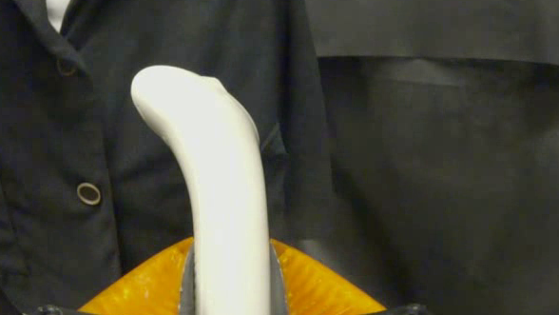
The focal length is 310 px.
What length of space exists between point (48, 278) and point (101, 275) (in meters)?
0.061

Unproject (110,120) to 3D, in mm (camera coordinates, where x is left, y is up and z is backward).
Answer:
(138, 32, -222)

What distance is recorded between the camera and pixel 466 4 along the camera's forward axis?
1.067 feet

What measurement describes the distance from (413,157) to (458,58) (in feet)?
0.668

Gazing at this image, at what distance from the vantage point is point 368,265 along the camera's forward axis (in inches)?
25.24

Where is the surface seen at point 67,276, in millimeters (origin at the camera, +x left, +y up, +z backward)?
(197, -144, -223)

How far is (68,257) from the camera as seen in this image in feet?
0.728

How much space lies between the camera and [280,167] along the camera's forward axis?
0.297 meters

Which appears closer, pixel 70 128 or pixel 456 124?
pixel 70 128

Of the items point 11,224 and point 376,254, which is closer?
point 11,224

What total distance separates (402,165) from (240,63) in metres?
0.375

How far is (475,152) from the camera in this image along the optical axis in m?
0.398

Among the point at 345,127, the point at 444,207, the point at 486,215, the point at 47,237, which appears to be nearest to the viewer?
the point at 47,237

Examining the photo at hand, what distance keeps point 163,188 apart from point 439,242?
0.480 meters

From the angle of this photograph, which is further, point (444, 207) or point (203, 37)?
point (444, 207)

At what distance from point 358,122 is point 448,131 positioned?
0.186m

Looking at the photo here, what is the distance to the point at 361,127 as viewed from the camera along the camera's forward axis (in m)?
0.568

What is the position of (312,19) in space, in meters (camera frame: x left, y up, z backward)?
(-0.077, 0.327, -0.581)

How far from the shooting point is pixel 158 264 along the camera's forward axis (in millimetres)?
113

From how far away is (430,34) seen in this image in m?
0.397

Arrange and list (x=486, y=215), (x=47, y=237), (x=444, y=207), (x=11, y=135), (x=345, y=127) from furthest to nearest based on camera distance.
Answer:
(x=345, y=127) → (x=444, y=207) → (x=486, y=215) → (x=47, y=237) → (x=11, y=135)

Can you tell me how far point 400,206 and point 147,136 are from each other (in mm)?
473

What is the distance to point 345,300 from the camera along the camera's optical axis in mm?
94
